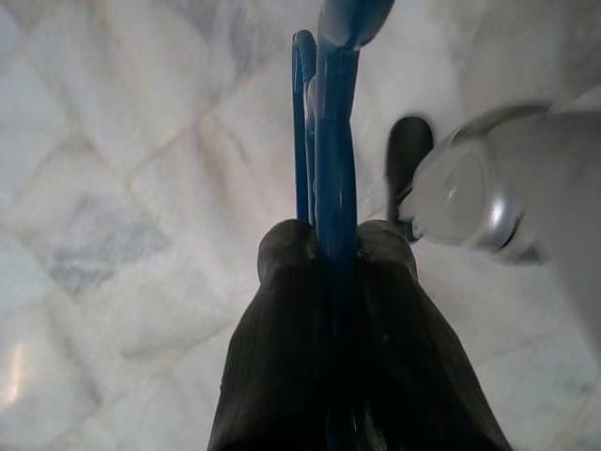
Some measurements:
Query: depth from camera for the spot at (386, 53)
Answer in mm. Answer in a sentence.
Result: The spot at (386, 53) is at a depth of 534 millimetres.
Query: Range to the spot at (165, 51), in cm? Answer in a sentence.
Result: The distance from the camera to the spot at (165, 51) is 57.0 centimetres.
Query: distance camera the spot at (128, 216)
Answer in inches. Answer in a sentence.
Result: From the lens, the spot at (128, 216) is about 26.3 inches away.
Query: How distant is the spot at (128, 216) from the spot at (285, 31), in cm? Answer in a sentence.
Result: The straight-line distance between the spot at (285, 31) and the spot at (128, 216) is 41.0 centimetres.
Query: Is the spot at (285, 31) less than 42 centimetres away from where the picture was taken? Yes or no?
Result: No
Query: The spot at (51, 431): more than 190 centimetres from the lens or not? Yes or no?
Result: No
